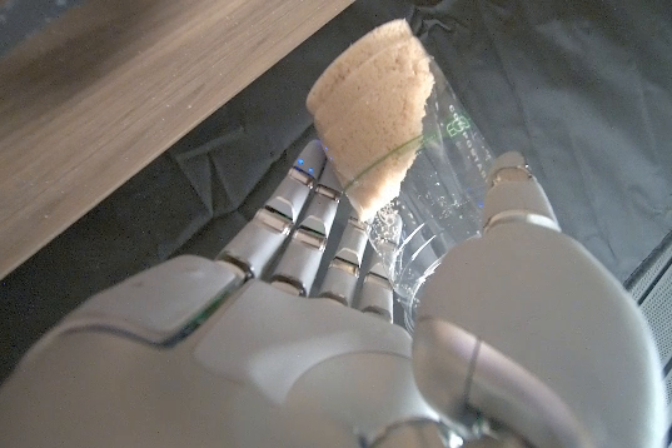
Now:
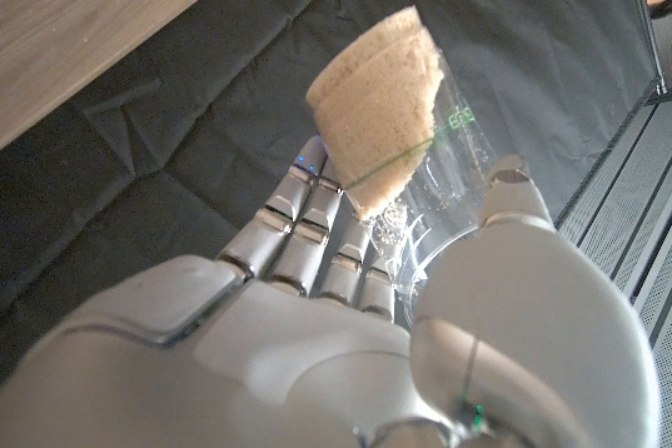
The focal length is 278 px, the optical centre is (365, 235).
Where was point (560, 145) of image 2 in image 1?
[641, 197]
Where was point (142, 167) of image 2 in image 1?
[219, 207]
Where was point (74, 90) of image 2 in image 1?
[172, 142]
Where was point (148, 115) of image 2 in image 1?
[229, 161]
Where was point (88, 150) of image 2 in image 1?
[176, 192]
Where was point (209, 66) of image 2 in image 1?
[287, 116]
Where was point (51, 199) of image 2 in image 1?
[143, 235]
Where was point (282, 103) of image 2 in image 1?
hidden
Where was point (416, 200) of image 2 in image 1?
moved
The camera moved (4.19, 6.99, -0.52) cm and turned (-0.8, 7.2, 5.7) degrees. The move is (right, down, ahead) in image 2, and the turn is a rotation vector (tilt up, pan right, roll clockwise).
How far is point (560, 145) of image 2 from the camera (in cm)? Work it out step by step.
Match in image 1: (641, 197)
Lens distortion: small, but non-square pixels can throw off triangulation
Depth by eye ~ 78.2 cm
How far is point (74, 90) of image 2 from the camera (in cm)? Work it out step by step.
Match in image 1: (172, 142)
Lens distortion: small, but non-square pixels can throw off triangulation
Depth by eye ~ 32.8 cm
